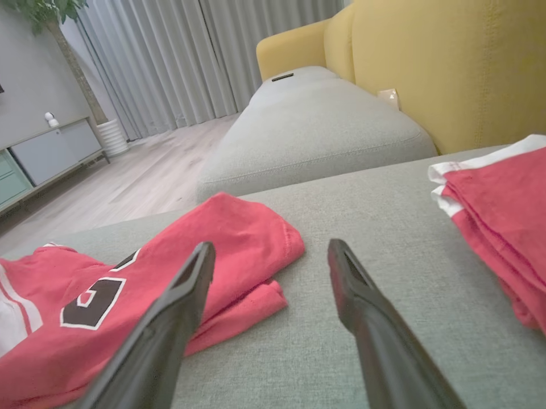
greater camera distance (pixel <1, 190>, the garment at <222, 238>) ... Pixel <1, 190>
nearest to cam (pixel <327, 346>|pixel <514, 77>) ... Pixel <327, 346>
pixel <302, 174> distance to camera ... 60.8 cm
pixel <183, 106> depth ... 374.7 cm
farther one between pixel <115, 270> and pixel <392, 40> ... Pixel <392, 40>
